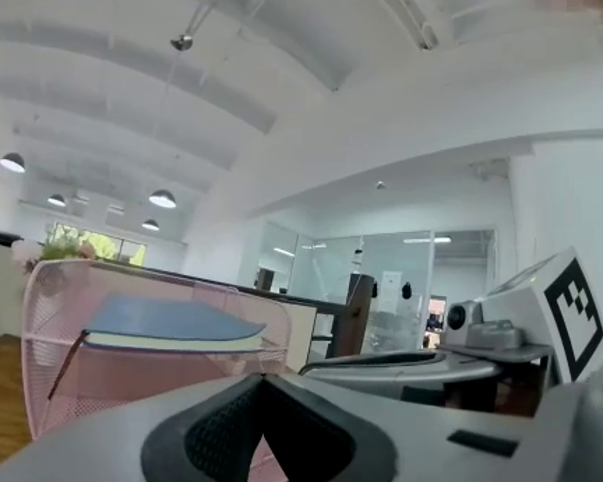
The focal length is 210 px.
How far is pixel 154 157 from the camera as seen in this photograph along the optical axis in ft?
12.199

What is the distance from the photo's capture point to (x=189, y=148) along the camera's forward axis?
11.901 feet

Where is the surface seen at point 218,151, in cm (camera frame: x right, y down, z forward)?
(-157.6, -181.3, 384.3)

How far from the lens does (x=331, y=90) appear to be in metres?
2.351

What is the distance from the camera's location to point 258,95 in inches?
106.05

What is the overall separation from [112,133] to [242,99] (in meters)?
2.673

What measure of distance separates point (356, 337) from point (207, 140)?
3977 mm

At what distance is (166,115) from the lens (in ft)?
9.467

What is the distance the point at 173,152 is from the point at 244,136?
1.586 meters

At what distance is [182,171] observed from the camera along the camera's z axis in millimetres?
4258

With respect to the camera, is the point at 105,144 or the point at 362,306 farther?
the point at 105,144

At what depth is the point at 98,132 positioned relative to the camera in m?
2.736

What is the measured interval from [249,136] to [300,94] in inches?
49.09

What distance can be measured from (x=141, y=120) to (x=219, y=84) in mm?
1713

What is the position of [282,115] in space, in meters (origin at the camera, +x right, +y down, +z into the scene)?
(-0.233, -1.937, 3.045)

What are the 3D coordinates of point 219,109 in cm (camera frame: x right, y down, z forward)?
(-118.6, -209.5, 290.5)

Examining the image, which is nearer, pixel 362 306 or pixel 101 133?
pixel 362 306

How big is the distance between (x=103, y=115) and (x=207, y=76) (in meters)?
2.189

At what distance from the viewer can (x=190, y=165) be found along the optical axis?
4.101 m

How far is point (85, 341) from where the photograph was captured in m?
0.077
